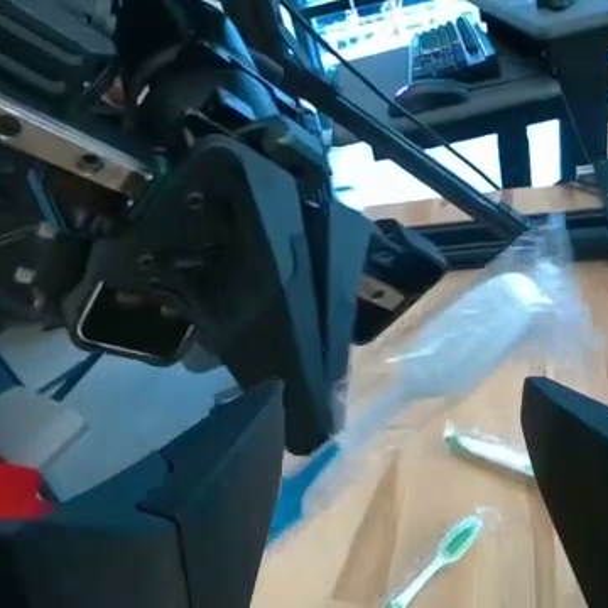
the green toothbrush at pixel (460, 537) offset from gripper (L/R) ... right 5 centimeters
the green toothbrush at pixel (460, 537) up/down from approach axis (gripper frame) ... down 18 centimeters
